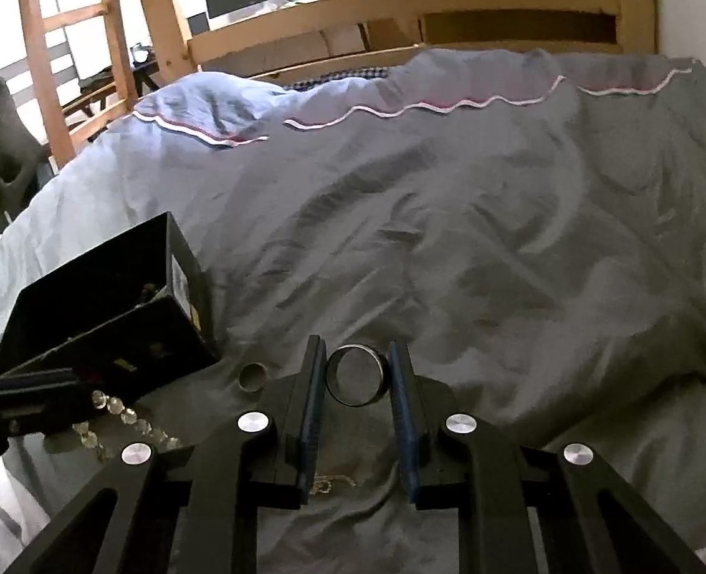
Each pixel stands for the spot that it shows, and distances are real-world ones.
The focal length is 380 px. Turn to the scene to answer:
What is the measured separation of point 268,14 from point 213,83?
10.14 inches

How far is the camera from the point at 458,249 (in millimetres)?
234

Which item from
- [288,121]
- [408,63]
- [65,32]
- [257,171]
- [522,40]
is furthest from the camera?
[65,32]

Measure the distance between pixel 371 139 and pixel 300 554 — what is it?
0.39 metres

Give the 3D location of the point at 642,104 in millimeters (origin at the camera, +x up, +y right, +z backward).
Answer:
(215, 354, -331)

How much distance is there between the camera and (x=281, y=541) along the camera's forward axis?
155mm

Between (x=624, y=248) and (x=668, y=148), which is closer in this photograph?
(x=624, y=248)

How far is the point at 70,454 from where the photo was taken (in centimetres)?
19.5

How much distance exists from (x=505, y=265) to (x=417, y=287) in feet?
0.18

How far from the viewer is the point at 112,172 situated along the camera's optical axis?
1.480 ft

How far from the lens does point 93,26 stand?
5.613ft

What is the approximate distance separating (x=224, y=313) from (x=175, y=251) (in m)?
0.06

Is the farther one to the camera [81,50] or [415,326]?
[81,50]

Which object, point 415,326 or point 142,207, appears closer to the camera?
point 415,326

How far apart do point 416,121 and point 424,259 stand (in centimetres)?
24.8

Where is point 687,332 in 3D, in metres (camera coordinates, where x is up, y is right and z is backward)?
(-0.029, 0.181, -0.149)

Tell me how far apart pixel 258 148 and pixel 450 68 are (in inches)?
11.63

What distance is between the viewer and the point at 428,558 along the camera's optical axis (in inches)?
5.34

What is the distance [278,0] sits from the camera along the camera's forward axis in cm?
147.4

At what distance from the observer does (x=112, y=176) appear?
1.467 ft

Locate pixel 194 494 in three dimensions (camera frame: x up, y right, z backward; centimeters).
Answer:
(-3.9, -2.9, -5.9)

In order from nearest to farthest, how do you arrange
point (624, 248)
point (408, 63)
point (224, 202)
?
point (624, 248)
point (224, 202)
point (408, 63)

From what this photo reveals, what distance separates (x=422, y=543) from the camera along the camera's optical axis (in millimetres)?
142
